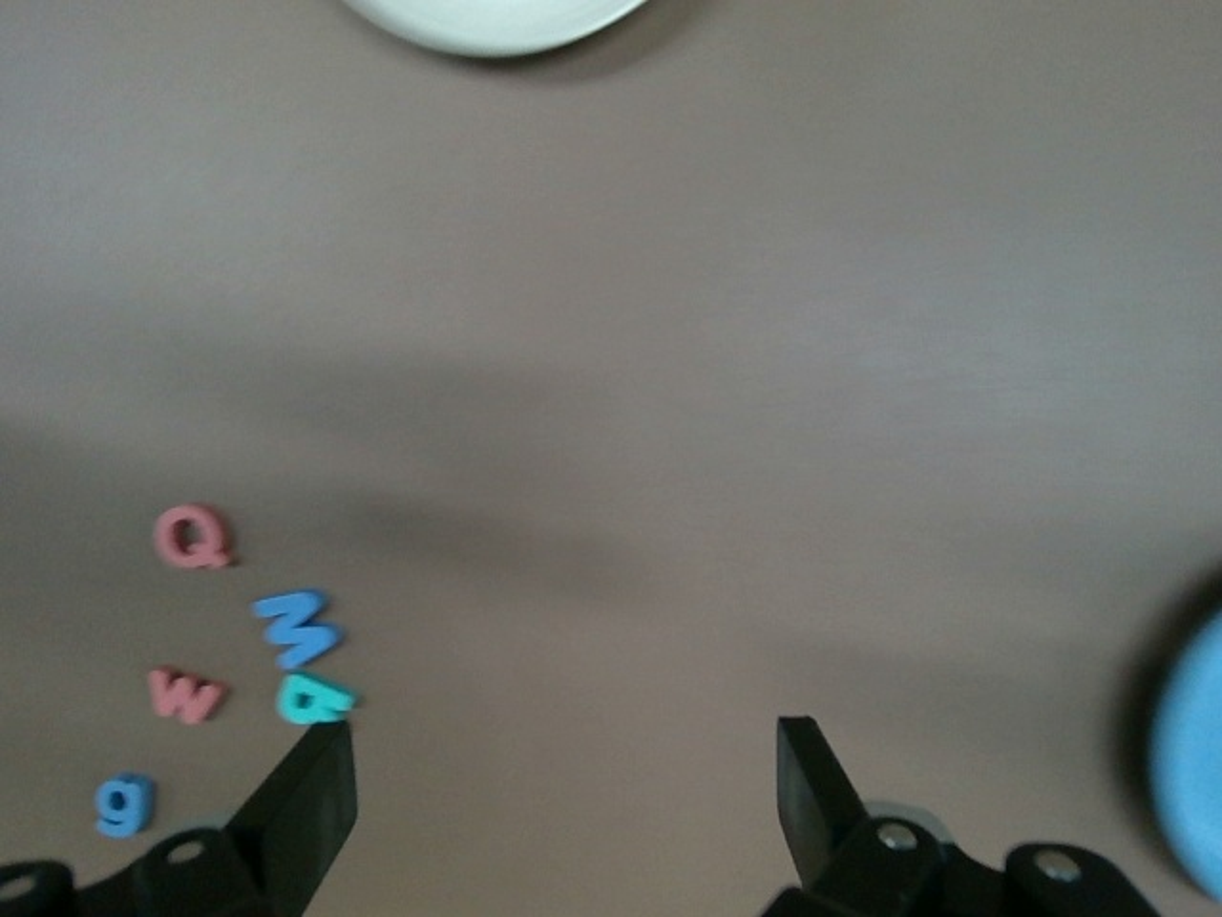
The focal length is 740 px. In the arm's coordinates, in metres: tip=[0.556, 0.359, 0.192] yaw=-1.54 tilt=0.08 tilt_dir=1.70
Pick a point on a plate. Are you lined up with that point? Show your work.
Plate: at (541, 29)
Where the gripper would land: (622, 534)
Offset right in the picture ≈ -0.032 m
Offset up in the picture ≈ 0.226 m
Picture right, in the arm's axes = (cos(yaw), sin(yaw)) = (cos(-1.54), sin(-1.54)) = (0.031, -1.000)
Picture up, in the arm's axes = (-sin(yaw), cos(yaw)) = (1.000, 0.031)
Move = offset right × picture right + offset up × picture up = -0.032 × (0.031, -1.000) + 0.226 × (1.000, 0.031) = (0.225, 0.039) m
Target = tip + move = (0.556, 0.359) + (0.225, 0.039) = (0.781, 0.398) m
Distance to move = √(0.225² + 0.039²) = 0.228 m
Lined up (within 0.02 m)? 0.228 ≥ 0.02, so no
